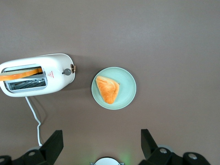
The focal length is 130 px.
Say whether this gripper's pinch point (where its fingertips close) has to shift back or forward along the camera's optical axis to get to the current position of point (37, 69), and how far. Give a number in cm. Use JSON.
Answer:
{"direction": "forward", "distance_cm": 29.2}

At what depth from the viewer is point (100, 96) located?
0.609 meters

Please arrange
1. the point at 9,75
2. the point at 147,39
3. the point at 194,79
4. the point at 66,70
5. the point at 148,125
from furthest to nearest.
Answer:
the point at 148,125
the point at 194,79
the point at 147,39
the point at 66,70
the point at 9,75

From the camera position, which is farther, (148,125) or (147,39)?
(148,125)

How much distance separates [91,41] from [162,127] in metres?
0.529

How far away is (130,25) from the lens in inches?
21.36

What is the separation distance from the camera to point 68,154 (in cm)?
69.8

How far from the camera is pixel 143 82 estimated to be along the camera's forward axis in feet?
1.960

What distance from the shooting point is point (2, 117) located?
0.653 m

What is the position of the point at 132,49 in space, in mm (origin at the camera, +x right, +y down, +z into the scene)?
(89, -142, 565)

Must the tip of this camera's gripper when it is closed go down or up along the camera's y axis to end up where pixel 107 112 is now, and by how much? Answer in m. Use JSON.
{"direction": "down", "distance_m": 0.089}

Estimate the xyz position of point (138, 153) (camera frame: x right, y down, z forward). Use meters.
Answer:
(0.139, 0.372, 0.689)

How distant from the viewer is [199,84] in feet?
1.955

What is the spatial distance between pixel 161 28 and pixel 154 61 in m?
0.138

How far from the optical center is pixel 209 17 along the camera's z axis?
530 mm

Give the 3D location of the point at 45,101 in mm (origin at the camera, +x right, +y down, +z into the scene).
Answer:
(-317, 90, 629)

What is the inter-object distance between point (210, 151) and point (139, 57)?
2.024ft

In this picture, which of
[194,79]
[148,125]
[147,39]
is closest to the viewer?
[147,39]

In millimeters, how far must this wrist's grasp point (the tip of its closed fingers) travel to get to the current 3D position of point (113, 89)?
417

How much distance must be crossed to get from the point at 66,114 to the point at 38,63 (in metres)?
0.306

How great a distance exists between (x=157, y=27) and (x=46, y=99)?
595mm

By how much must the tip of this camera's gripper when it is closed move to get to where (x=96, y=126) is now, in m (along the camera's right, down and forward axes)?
(-0.067, 0.166, 0.501)

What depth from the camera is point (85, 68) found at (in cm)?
58.8

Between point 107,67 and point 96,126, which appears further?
point 96,126

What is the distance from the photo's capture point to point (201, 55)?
0.566 meters

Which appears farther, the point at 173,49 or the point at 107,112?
the point at 107,112

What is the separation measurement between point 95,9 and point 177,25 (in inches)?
13.52
